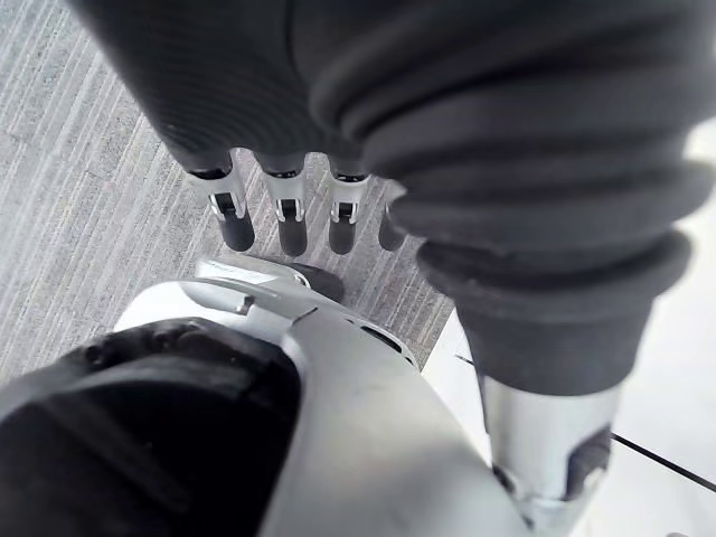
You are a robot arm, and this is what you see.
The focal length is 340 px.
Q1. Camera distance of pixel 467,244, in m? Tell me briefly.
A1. From where the picture was taken, pixel 467,244 is about 0.061 m away.

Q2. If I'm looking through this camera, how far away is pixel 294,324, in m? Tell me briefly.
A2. Pixel 294,324 is at a depth of 0.088 m.

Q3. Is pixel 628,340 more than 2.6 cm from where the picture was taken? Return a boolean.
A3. true

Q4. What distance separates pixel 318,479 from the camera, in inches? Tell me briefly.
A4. The distance between the lens and pixel 318,479 is 2.6 in.

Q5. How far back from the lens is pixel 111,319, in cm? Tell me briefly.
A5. Measured from the camera, pixel 111,319 is 55.3 cm away.

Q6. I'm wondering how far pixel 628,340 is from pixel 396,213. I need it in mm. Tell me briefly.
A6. The Euclidean distance from pixel 396,213 to pixel 628,340 measures 51 mm.

